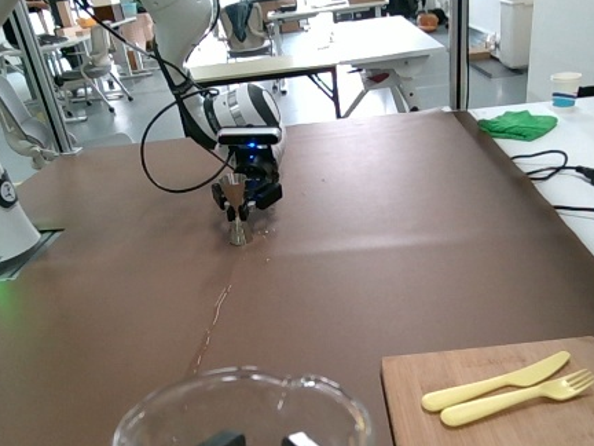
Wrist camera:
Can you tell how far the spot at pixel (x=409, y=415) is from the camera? It's roughly 0.507m from the lens.
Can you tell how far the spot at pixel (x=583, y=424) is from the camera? It's roughly 0.469m from the lens.
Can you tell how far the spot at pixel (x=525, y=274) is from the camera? It's roughly 0.727m from the lens.
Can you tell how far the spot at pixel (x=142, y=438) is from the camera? It's roughly 0.142m from the lens.
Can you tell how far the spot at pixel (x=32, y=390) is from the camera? It's roughly 0.641m from the lens.
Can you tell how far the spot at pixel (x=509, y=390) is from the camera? It's roughly 0.516m from the lens.
